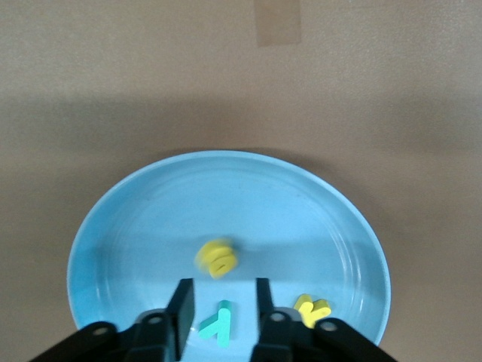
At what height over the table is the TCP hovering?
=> The drop is 34 mm.
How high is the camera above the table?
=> It's 171 mm up.
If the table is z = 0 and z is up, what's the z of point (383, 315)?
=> Its height is 23 mm.
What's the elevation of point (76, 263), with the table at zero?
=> Its height is 23 mm.
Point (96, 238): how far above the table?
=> Its height is 18 mm.
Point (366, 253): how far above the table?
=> Its height is 17 mm.
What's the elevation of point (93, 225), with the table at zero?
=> Its height is 22 mm.
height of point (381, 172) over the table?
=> Its height is 0 mm.
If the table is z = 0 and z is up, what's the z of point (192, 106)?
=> It's 0 mm up.
